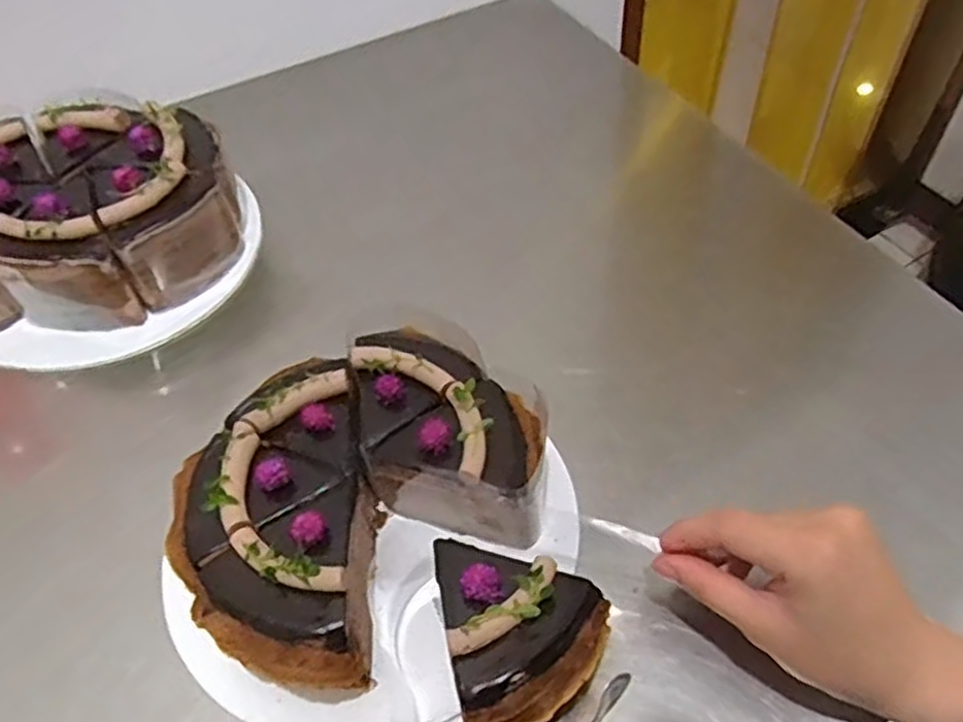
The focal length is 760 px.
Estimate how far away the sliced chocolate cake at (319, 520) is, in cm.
37.7
